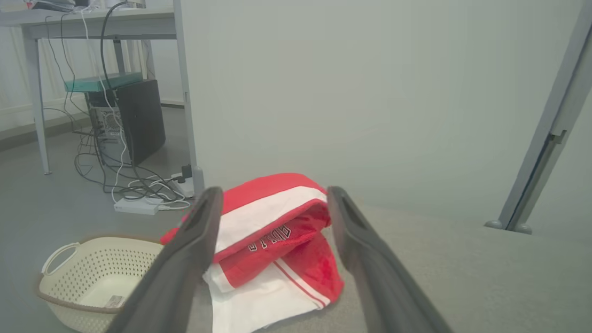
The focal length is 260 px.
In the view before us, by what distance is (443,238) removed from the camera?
430 mm

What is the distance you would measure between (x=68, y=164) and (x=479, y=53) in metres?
2.10

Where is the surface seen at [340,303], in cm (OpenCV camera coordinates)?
(5.1, 15.9, 30.0)

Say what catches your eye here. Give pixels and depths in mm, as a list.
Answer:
- garment (267, 239): 295 mm

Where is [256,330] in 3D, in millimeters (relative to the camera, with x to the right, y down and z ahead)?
(-41, 173, 266)

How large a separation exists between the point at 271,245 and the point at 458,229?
35.1 centimetres

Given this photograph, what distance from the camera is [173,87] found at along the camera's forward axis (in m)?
2.76

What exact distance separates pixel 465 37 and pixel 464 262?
20.06 inches

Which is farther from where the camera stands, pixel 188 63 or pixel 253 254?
pixel 188 63

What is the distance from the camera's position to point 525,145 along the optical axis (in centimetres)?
65.7

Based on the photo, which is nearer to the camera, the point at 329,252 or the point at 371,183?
the point at 329,252

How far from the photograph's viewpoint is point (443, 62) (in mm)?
642

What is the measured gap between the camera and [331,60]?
702 millimetres

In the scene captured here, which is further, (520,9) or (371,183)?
(371,183)

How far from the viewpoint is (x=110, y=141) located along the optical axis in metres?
1.38

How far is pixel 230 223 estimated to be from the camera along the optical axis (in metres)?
0.29

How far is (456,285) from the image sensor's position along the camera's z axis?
1.090 ft

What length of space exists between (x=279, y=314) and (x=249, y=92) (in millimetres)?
654
